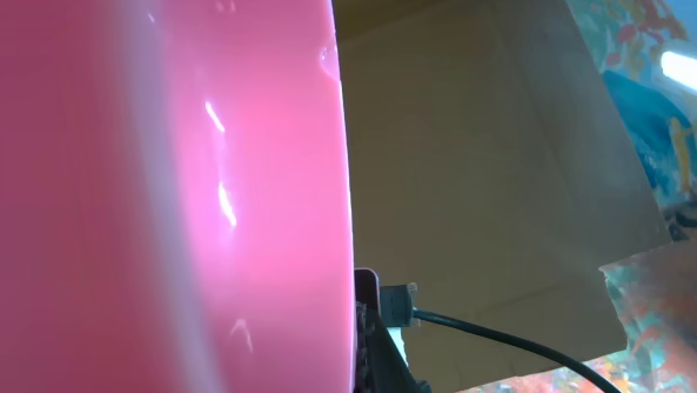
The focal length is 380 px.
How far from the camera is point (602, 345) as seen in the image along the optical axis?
68.9cm

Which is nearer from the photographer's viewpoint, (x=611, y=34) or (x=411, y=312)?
(x=411, y=312)

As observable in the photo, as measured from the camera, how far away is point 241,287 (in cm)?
7.2

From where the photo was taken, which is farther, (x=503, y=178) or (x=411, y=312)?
(x=503, y=178)

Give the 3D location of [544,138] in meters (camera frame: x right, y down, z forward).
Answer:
(0.380, -0.113, 0.723)

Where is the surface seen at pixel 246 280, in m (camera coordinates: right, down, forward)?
(-0.019, 0.016, 0.072)

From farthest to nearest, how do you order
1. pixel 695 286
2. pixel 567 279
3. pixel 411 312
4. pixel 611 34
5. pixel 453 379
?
pixel 611 34 > pixel 695 286 > pixel 453 379 > pixel 567 279 > pixel 411 312

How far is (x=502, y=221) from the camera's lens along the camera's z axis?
0.736 m

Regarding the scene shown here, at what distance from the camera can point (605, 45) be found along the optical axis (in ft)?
6.898

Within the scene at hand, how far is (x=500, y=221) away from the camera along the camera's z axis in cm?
73.7

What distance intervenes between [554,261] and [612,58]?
1986mm

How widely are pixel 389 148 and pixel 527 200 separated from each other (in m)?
0.289

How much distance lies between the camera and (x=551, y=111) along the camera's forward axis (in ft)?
2.369

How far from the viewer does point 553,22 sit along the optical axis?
0.727 metres

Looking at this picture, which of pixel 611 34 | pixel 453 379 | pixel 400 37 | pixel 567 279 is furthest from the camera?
pixel 611 34

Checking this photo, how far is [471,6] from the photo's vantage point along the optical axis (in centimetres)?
76.9

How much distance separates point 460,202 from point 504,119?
18.7 centimetres

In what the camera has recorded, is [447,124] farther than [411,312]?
Yes

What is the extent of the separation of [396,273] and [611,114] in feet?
1.669

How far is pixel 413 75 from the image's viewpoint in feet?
2.605

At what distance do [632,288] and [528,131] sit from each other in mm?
1853

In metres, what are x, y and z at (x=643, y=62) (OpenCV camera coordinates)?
(1.639, -0.740, 2.045)

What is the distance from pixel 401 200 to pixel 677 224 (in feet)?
6.654
